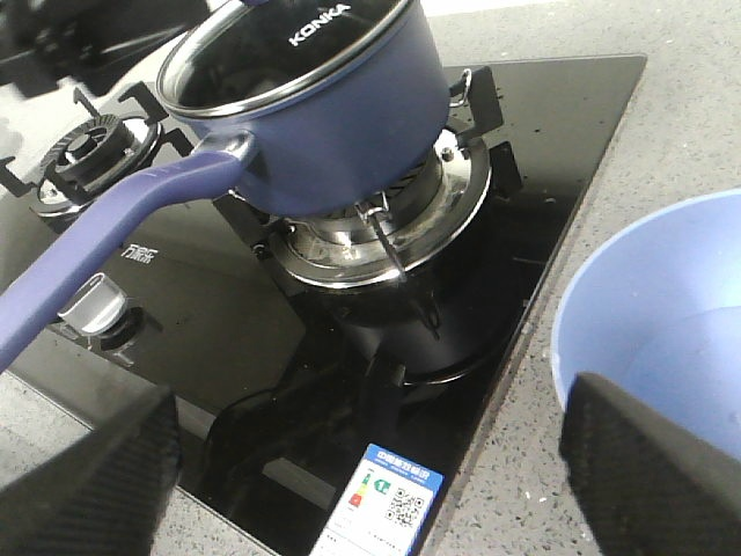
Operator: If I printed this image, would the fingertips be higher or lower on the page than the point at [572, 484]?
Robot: Higher
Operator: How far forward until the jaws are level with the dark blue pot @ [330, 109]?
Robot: About 20.0 cm
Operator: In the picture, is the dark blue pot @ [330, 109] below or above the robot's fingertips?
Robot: Above
